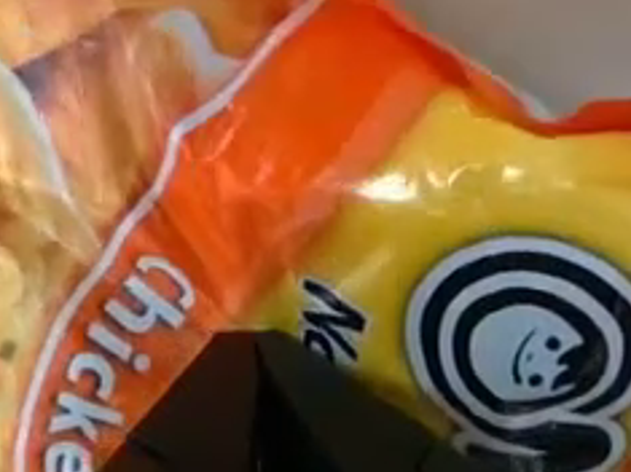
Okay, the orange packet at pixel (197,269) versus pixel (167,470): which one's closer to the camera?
It's pixel (167,470).

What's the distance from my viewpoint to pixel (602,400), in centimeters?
Looks like 9.5cm.

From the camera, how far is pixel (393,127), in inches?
That's 3.7in.

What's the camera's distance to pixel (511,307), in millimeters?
Approximately 93mm.

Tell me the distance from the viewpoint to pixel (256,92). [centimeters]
10.1cm.

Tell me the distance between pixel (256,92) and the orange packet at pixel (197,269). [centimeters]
approx 2.2cm

